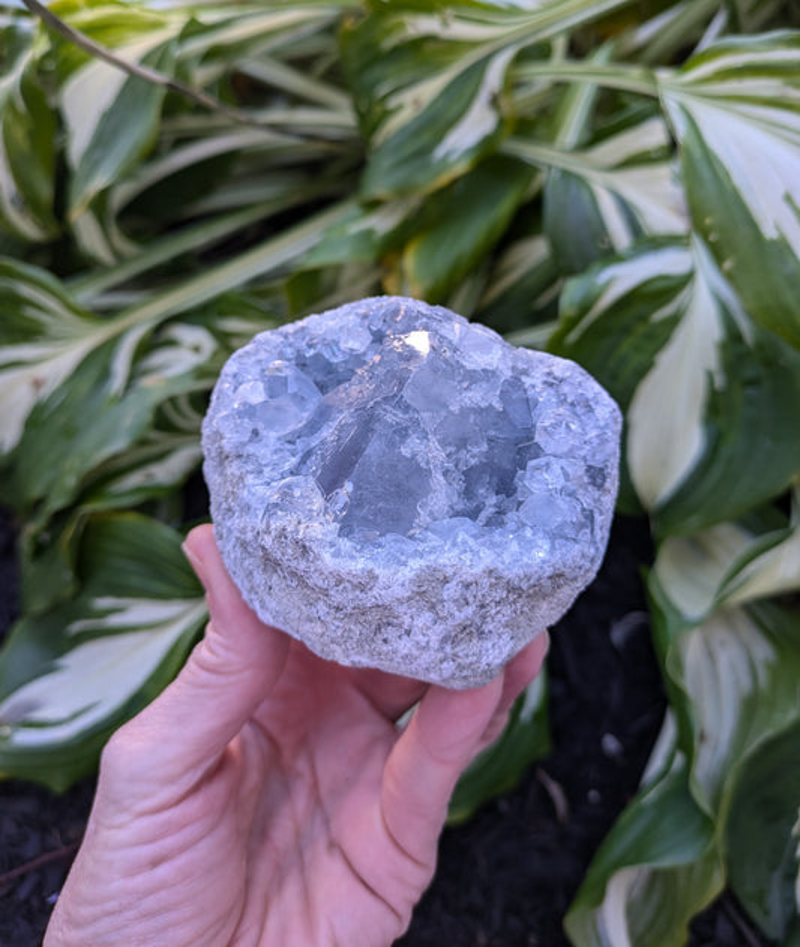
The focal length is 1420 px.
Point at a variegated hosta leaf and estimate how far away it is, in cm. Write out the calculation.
Location: (111, 116)
Endpoints: (69, 215), (168, 26)
Size in the image = √((168 - 69)² + (215 - 26)²) = 213 px
Real size ≈ 8.3 cm
Depth = focal length · real size / size in the image = 1420 · 8.3 / 213 = 55.3 cm
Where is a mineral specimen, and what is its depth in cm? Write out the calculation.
Location: (410, 487)
Endpoints: (203, 429), (605, 541)
Size in the image = √((605 - 203)² + (541 - 429)²) = 417 px
Real size ≈ 10.9 cm
Depth = focal length · real size / size in the image = 1420 · 10.9 / 417 = 37.1 cm
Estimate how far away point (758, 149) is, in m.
0.466
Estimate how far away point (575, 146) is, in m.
0.575
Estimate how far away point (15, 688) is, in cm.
53.4
